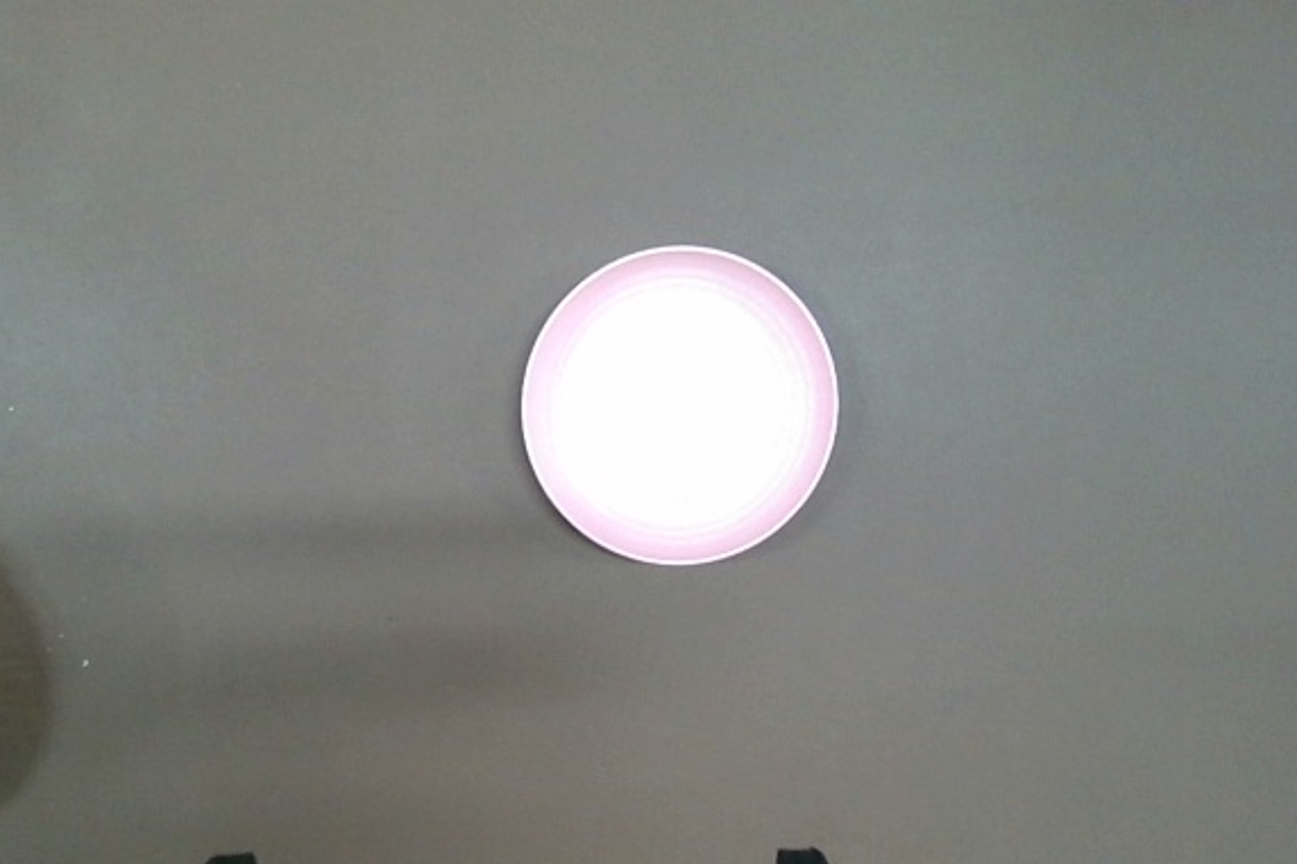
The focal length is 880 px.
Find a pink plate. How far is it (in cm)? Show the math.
Pixel: (681, 402)
Edges: (520, 405), (837, 405)
Span in the image = 837 - 520 = 317 px
Real span ~ 20.3 cm
Depth = focal length * real span / span in the image = 880 * 20.3 / 317 = 56.4 cm
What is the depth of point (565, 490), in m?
0.569
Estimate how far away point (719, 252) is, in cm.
53.8
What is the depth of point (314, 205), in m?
0.560
